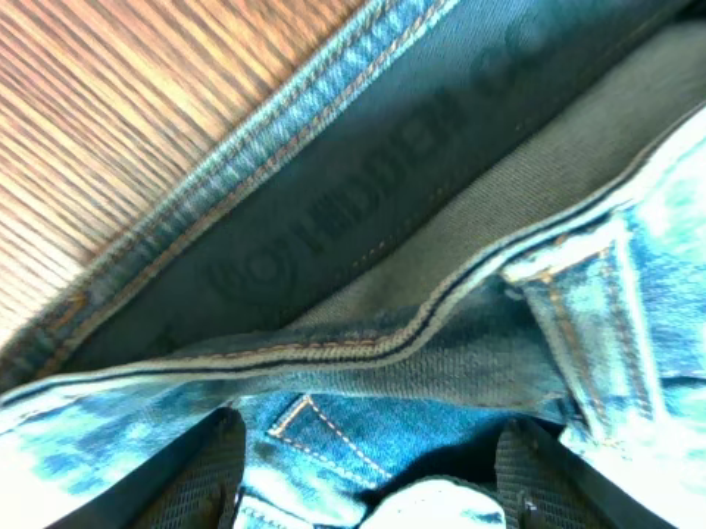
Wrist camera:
Operator: Depth-wise, how much farther is pixel <275, 235> than pixel <512, 478> (inches)? Return JSON.
Robot: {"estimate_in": 0.9}
Operator: between pixel <11, 225> and pixel <356, 33> which is further from camera
Return JSON.
Robot: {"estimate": "pixel <11, 225>"}
Operator: So how far away from us is pixel <241, 437> in this picture (inches)? Return JSON.
Robot: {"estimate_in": 3.8}
Operator: How far off is pixel <512, 478> from pixel <275, 235> (inches)? Return JSON.
Robot: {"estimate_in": 2.7}
Operator: From the camera, how far is pixel <30, 96> (inches)? Return JSON.
Robot: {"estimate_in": 3.8}
Operator: Not the pixel distance, the real one: how far is pixel <356, 33> from pixel <241, 437> (inches)? Return JSON.
Robot: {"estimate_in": 3.2}
